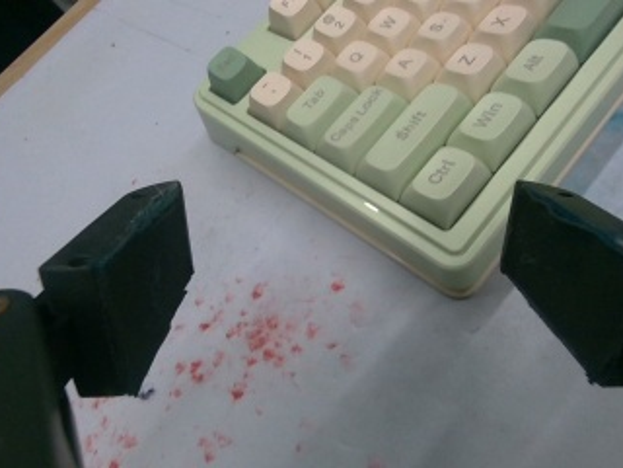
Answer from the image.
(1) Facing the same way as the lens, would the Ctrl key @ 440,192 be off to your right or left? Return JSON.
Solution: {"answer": "right"}
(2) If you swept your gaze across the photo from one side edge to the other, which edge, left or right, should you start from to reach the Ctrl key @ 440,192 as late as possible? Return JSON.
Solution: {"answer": "left"}
